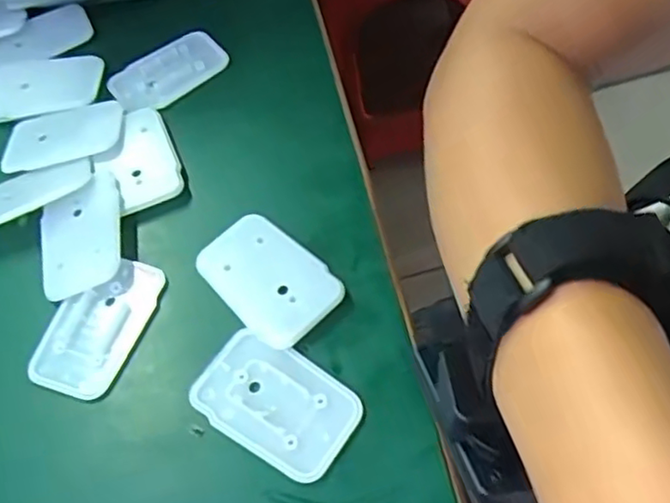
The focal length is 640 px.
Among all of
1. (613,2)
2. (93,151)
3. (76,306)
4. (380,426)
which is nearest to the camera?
(613,2)

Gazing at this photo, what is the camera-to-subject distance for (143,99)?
14.91 inches

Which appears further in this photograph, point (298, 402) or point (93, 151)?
point (93, 151)

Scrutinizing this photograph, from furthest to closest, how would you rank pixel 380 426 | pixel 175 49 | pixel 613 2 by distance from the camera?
pixel 175 49, pixel 380 426, pixel 613 2

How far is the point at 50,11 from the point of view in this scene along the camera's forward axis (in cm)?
41.9

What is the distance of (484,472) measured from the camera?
0.212m

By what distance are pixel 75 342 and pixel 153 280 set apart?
45mm

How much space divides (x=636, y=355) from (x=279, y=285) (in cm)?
17.0

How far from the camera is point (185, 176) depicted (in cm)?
34.5

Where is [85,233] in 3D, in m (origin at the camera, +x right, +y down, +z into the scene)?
(-0.125, -0.009, 0.323)

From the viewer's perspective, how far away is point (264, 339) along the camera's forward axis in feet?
0.944

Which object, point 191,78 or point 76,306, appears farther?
point 191,78

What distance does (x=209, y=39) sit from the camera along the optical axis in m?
0.400

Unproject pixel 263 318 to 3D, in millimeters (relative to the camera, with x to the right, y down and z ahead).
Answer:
(-32, 31, 292)

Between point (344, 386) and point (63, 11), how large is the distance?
0.315m

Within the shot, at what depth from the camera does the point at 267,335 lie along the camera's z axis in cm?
28.8

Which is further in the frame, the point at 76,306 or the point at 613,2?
the point at 76,306

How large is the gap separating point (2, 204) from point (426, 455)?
247 millimetres

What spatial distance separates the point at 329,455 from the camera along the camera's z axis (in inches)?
10.23

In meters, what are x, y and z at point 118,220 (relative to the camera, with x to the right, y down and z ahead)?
(-0.110, -0.016, 0.326)

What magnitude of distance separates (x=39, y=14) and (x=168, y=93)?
4.82 inches

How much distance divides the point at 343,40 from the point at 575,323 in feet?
2.920

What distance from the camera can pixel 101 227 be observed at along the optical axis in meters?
0.323
